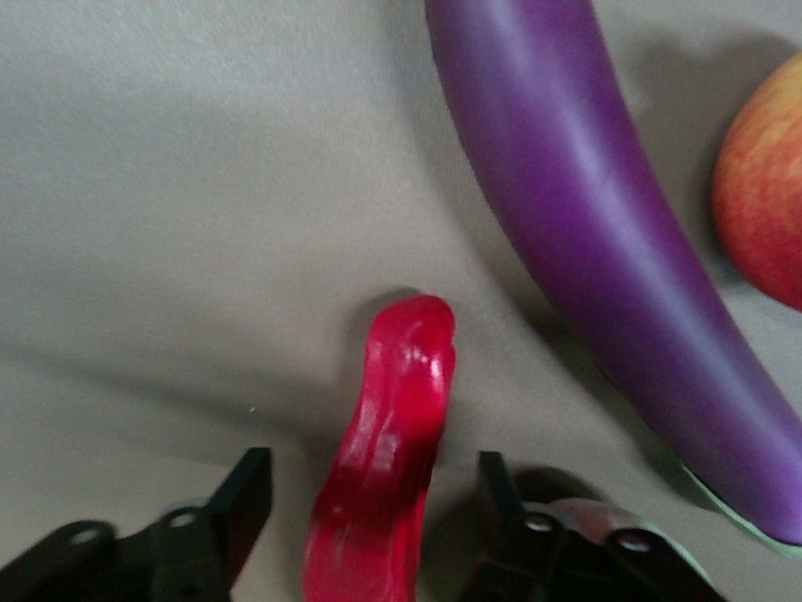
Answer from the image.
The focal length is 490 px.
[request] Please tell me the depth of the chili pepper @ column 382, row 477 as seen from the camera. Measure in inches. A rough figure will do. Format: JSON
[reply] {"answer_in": 5}
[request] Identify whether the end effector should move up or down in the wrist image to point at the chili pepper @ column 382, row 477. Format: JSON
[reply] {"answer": "up"}
